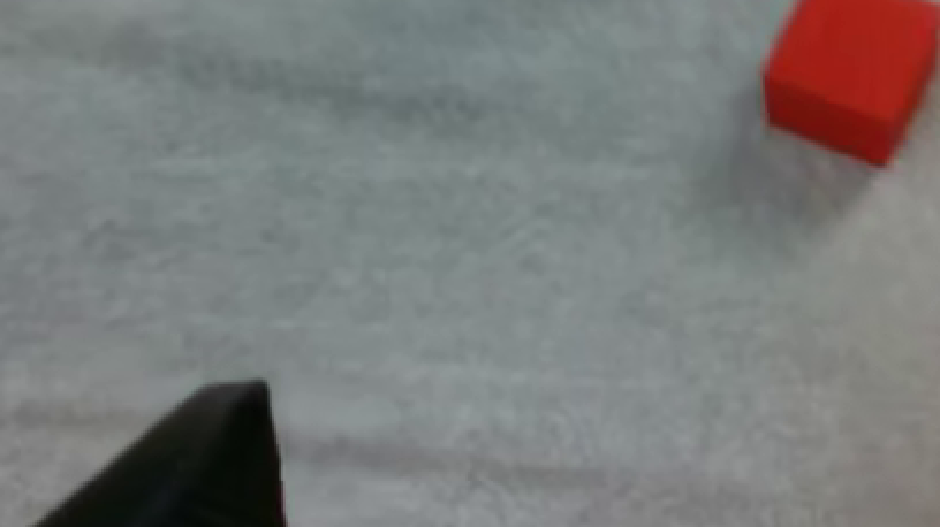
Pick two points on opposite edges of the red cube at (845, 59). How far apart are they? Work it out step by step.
True span: about 4.2 cm
Endpoints: (781, 33), (921, 91)
Span in the image = sqrt((921 - 781)^2 + (91 - 33)^2) = 152 px
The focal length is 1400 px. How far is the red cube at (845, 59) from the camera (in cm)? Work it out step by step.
Distance = focal length * true span / span in the image = 1400 * 4.2 / 152 = 38.7 cm
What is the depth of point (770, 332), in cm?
40.7
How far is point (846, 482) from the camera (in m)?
0.389
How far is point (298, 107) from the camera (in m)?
0.458
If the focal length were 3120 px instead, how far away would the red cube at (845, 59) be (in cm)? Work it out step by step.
Distance = focal length * true span / span in the image = 3120 * 4.2 / 152 = 86.2 cm
